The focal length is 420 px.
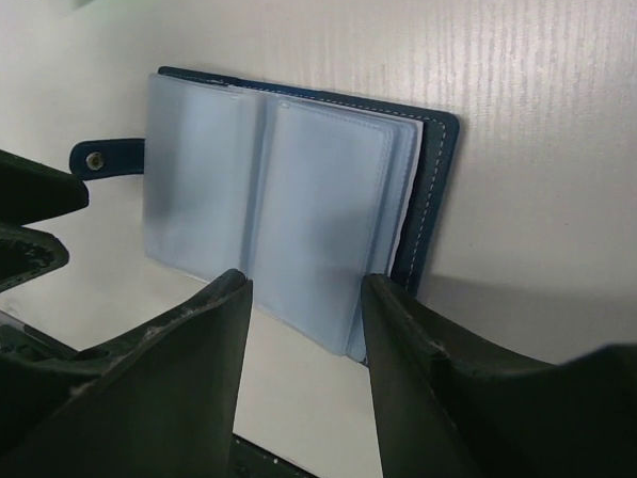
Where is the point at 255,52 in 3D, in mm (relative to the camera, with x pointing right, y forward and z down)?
(-28, 182, -82)

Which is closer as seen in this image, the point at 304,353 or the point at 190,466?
the point at 190,466

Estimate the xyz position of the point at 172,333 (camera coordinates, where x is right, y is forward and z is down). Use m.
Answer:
(-0.030, 0.087, 0.020)

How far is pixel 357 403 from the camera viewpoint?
7.34 inches

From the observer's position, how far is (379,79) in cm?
15.0

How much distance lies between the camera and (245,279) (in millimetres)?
139

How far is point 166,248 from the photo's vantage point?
0.234 metres

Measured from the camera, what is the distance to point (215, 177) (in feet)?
0.660

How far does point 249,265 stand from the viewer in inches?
8.00

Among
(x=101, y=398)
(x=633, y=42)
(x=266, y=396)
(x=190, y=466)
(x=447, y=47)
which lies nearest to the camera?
(x=101, y=398)

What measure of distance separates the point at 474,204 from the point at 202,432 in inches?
4.14

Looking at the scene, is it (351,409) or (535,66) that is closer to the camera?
(535,66)

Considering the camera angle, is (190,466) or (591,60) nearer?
(190,466)

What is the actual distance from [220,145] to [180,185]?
3.7 centimetres

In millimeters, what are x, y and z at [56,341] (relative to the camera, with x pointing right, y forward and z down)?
(-252, 397, 99)

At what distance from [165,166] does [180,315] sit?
0.141 metres

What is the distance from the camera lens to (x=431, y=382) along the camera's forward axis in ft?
0.218

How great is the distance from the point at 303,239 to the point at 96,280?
21.8cm

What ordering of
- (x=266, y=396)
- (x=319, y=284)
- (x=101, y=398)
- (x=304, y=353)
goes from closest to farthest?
(x=101, y=398) < (x=319, y=284) < (x=304, y=353) < (x=266, y=396)

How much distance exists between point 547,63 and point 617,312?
0.243 ft

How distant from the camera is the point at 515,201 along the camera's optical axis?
13.1cm

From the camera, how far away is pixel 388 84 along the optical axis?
0.148 m
